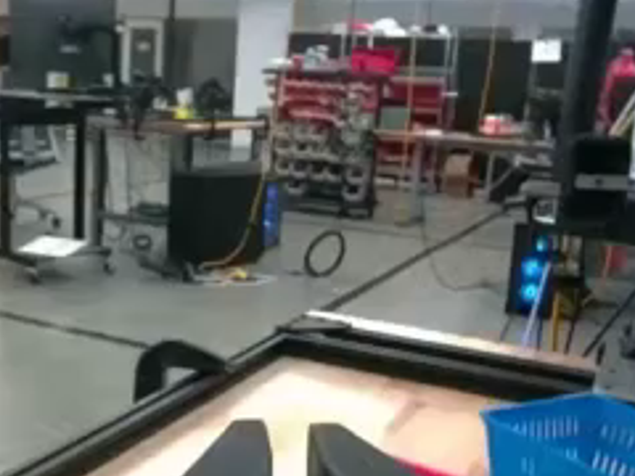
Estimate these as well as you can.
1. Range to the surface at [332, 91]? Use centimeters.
Approximately 472.9cm
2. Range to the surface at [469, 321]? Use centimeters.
Approximately 358.3cm
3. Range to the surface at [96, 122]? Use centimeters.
Approximately 395.4cm
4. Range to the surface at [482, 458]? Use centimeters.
Approximately 64.6cm
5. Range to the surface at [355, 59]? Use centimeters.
Approximately 473.5cm
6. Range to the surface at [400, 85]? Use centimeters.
Approximately 487.8cm
